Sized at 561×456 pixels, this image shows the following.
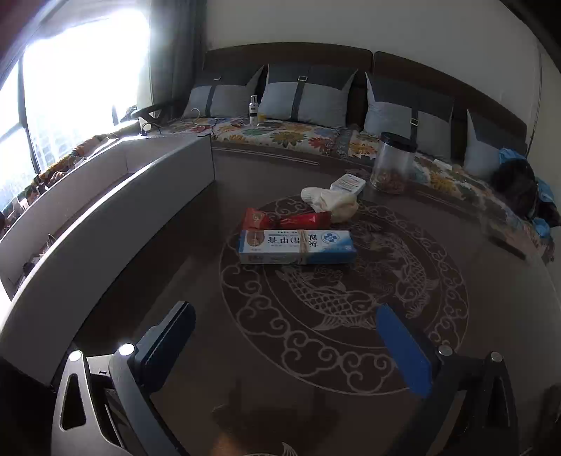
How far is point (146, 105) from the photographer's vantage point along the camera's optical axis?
1.248 meters

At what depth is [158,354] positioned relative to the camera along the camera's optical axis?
0.067 m

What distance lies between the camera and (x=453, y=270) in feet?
0.872

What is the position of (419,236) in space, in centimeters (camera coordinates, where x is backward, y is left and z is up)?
(-32.1, -23.4, 0.8)

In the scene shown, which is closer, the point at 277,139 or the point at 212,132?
the point at 277,139

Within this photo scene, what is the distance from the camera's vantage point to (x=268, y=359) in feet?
0.592

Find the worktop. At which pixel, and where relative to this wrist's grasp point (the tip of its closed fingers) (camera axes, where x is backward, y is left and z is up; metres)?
[350,350], offset (-0.058, -0.064, -0.072)

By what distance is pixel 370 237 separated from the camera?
0.313 meters

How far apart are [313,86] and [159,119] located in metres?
1.099

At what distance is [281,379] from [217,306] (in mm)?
103

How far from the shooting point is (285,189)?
15.88 inches

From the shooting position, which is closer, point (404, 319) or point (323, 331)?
point (404, 319)

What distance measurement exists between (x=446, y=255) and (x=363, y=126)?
1072mm

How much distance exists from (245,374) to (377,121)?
1.257 meters

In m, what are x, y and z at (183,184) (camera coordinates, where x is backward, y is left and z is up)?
(-0.333, 0.174, 0.097)

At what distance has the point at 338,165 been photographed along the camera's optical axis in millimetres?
511

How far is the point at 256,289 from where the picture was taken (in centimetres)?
23.8
